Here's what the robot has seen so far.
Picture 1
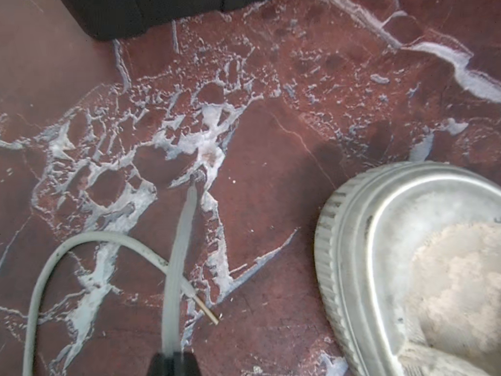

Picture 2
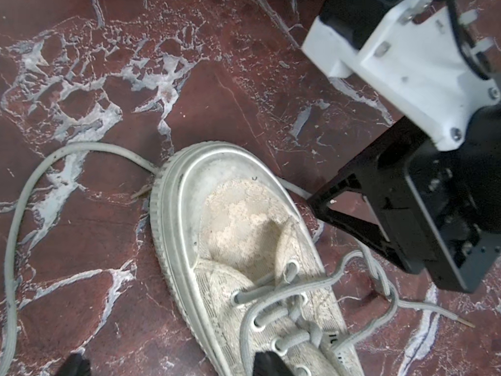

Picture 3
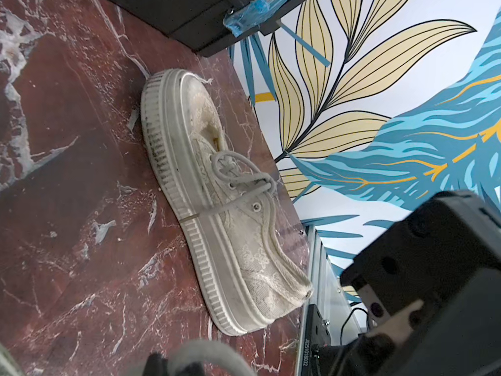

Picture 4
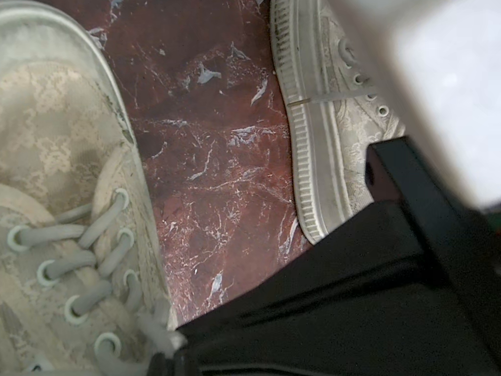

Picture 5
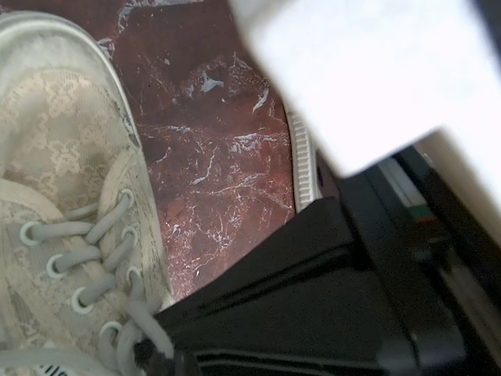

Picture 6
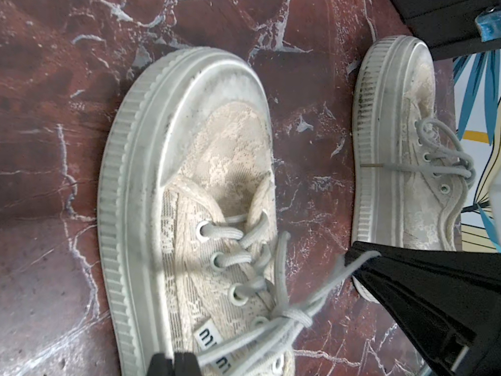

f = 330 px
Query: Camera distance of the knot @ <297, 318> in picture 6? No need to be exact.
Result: 0.14 m
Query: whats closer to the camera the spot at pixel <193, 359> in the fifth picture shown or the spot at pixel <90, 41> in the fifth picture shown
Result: The spot at pixel <193, 359> in the fifth picture shown
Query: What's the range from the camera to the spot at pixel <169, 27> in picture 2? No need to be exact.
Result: 0.26 m
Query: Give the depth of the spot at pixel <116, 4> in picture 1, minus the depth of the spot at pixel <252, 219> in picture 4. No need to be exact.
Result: -0.09 m
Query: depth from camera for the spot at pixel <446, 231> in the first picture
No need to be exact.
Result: 0.16 m
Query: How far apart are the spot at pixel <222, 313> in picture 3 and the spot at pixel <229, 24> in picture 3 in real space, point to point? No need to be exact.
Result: 0.30 m
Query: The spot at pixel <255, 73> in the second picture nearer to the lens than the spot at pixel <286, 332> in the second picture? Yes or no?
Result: No
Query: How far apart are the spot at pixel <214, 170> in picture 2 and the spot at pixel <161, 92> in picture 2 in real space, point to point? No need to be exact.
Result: 0.09 m
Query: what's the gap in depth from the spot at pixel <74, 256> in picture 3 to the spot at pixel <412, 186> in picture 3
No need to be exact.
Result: 0.52 m
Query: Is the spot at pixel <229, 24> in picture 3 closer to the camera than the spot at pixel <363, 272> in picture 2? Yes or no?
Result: No
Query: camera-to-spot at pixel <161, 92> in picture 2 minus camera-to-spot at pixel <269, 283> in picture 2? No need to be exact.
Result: 0.04 m
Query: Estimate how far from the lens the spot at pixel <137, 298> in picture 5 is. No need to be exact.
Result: 0.13 m
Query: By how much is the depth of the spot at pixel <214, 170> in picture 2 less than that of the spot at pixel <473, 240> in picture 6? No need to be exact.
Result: 0.53 m
